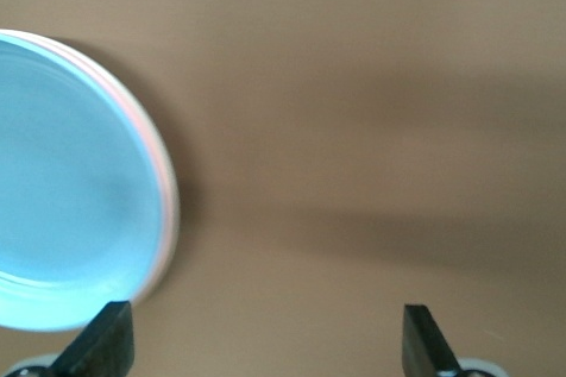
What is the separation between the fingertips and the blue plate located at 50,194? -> Approximately 21.3 centimeters.
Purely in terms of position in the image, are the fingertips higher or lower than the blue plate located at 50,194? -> Lower.
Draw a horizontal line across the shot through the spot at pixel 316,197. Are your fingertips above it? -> No.
